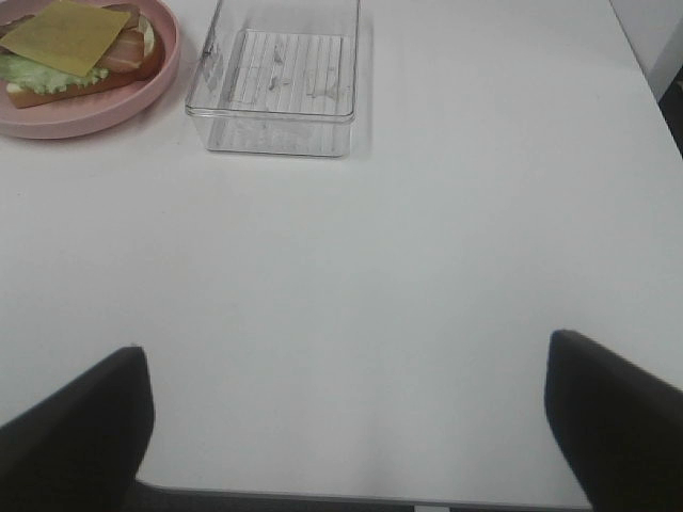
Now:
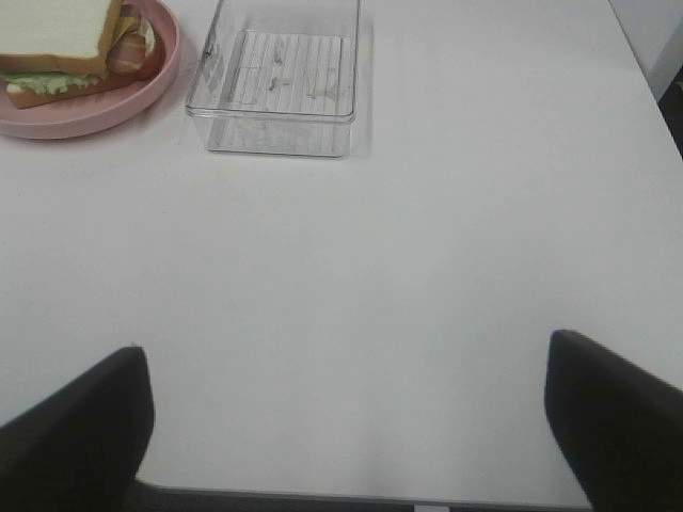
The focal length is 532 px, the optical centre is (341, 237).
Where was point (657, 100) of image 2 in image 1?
[658, 100]
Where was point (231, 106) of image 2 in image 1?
[230, 105]
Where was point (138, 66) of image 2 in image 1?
[137, 65]
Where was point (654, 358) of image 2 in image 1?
[654, 359]
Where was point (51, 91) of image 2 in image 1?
[50, 90]
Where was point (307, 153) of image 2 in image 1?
[307, 152]
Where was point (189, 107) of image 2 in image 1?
[189, 106]
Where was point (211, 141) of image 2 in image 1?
[211, 141]
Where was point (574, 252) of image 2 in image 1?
[574, 252]
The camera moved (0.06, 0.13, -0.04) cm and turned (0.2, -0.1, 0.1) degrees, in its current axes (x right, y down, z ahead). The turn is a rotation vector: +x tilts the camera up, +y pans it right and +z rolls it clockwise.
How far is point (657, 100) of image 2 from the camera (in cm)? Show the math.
In image 1: (658, 100)
Lens distortion: small
Corrected for the turn = (658, 100) rotated by (-0.2, 0.1, -0.1) degrees = (659, 101)
Parallax in x = 659 − 657 = 2 px, too small to triangulate
Depth by eye ≈ 54.1 cm
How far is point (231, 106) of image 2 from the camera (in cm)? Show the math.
In image 1: (230, 105)
Lens distortion: small
Corrected for the turn = (230, 105) rotated by (-0.2, 0.1, -0.1) degrees = (231, 107)
Parallax in y = 107 − 106 = 1 px, too small to triangulate
Depth by eye ≈ 48.4 cm
